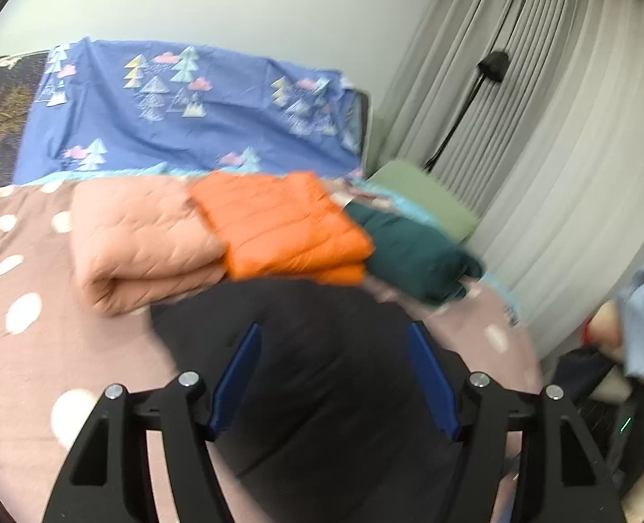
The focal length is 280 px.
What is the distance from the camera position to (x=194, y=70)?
0.74m

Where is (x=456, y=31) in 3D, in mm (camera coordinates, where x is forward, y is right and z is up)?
(965, 716, 1244)

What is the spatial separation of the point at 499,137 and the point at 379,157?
0.69m

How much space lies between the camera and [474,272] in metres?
0.51

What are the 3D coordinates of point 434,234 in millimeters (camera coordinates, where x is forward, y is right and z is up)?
(489, 210, 50)

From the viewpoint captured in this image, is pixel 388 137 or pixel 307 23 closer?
pixel 307 23

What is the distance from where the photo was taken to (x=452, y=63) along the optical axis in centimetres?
105.0

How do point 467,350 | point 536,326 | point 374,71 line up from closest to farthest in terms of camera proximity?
point 467,350 < point 536,326 < point 374,71

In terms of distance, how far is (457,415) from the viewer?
0.213 ft

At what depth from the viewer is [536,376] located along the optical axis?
0.50 metres

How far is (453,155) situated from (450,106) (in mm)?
271

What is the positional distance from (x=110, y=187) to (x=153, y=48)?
29.99 inches

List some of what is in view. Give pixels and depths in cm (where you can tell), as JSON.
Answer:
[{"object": "floor lamp", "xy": [490, 68], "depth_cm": 74.9}, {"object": "pink dotted bedsheet", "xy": [29, 350]}, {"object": "orange puffer", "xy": [284, 229], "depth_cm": 40.1}, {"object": "black puffer jacket", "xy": [333, 372]}, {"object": "blue tree-print sheet", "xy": [190, 117], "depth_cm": 80.3}]

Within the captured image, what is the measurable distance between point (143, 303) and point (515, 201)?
129.1 cm

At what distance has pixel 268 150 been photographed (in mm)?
1014

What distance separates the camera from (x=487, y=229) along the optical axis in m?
1.09

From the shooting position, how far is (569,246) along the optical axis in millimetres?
752

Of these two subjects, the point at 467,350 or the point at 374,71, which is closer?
the point at 467,350
